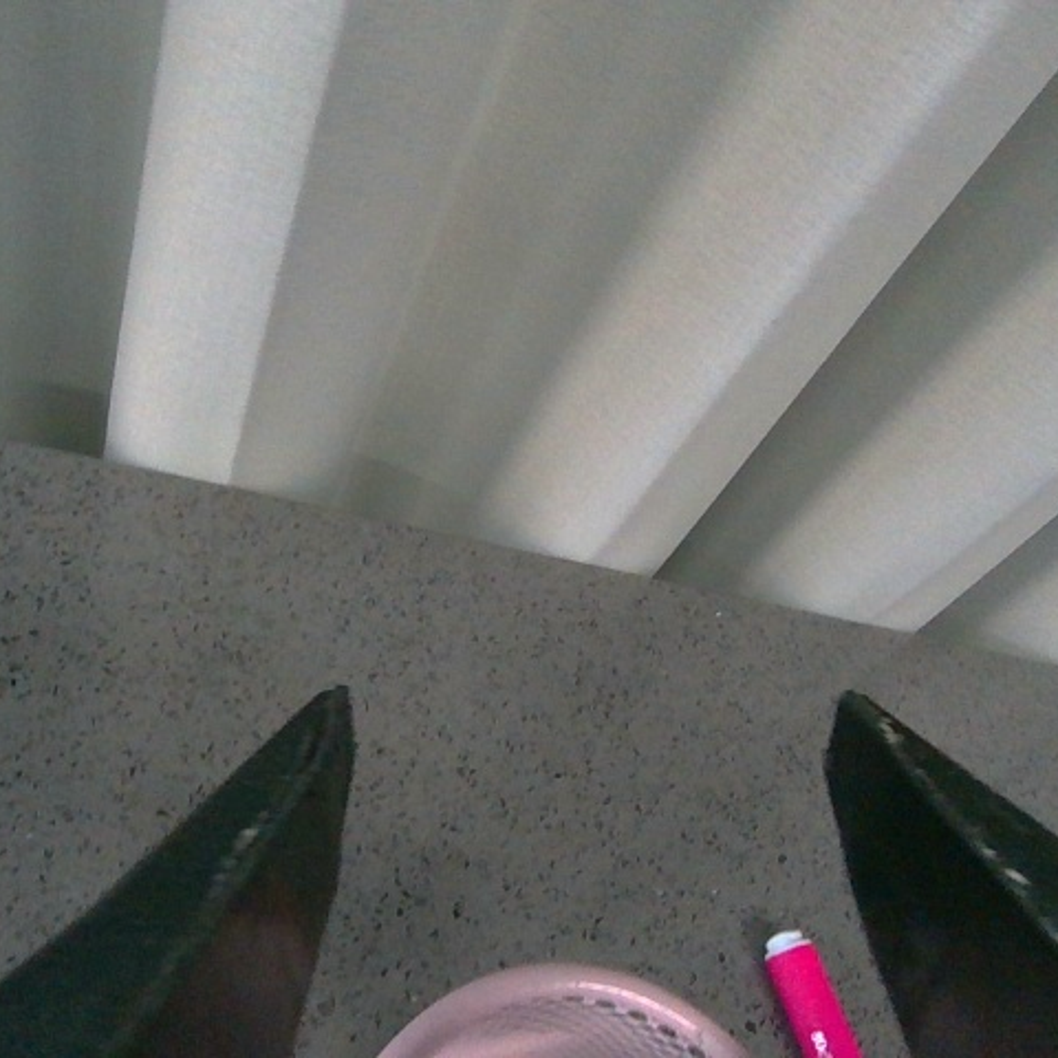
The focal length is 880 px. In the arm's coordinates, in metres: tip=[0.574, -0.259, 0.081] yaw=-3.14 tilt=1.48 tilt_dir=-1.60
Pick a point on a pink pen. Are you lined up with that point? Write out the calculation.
Pink pen: at (821, 1026)
Where the gripper would land if lowered vertically: (392, 1007)
Offset right in the picture: about 0.154 m
Offset up in the picture: about 0.059 m, after correcting for the viewing angle (in raw pixels, the point is below the landing spot)
Picture right, in the arm's axes = (cos(yaw), sin(yaw)) = (cos(-3.14), sin(-3.14)) = (-1.000, -0.002)
Picture up, in the arm's axes = (-sin(yaw), cos(yaw)) = (0.002, -1.000)
Move = offset right * picture right + offset up * picture up = 0.154 * (-1.000, -0.002) + 0.059 * (0.002, -1.000) = (-0.154, -0.059) m
Goal = tip + move = (0.574, -0.259) + (-0.154, -0.059) = (0.420, -0.318) m
Distance to move = sqrt((-0.154)^2 + (-0.059)^2) = 0.165 m
Lined up (within 0.02 m)? 0.165 >= 0.02, so no
